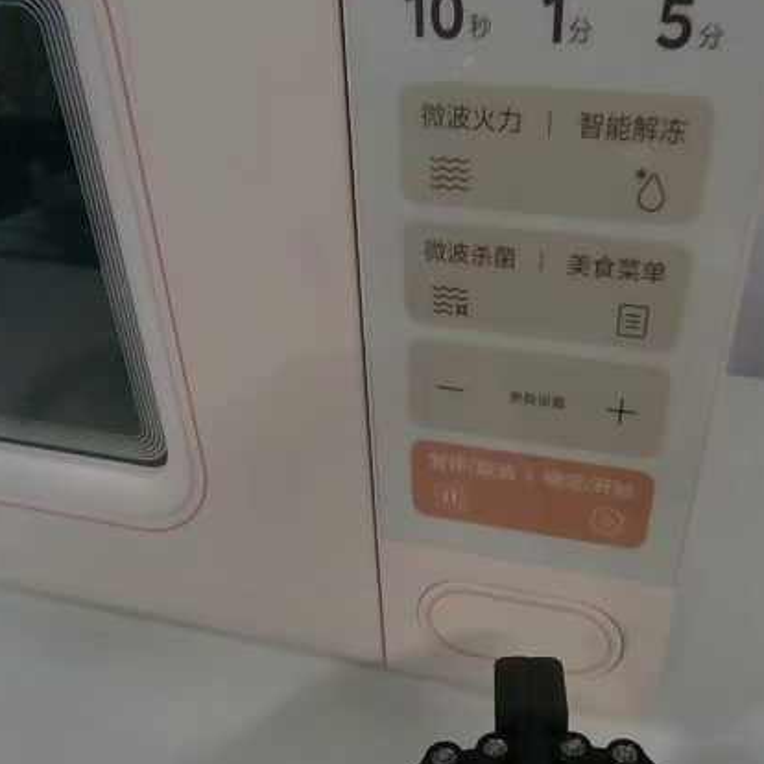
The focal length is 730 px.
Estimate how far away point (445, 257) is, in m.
0.154
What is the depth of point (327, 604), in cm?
22.0
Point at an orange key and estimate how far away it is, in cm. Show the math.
Pixel: (530, 497)
Opposite edges: (411, 474), (650, 511)
Size in pixels = √((650 - 411)² + (511 - 474)²) = 242 px
Physical size ≈ 6.0 cm
Distance from the camera = focal length × physical size / size in pixels = 730 × 6.0 / 242 = 18.1 cm
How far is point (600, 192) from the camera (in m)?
0.140
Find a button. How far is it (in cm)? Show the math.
Pixel: (523, 630)
Opposite edges: (419, 609), (620, 647)
Size in pixels = √((620 - 419)² + (647 - 609)²) = 205 px
Physical size ≈ 5.8 cm
Distance from the camera = focal length × physical size / size in pixels = 730 × 5.8 / 205 = 20.7 cm
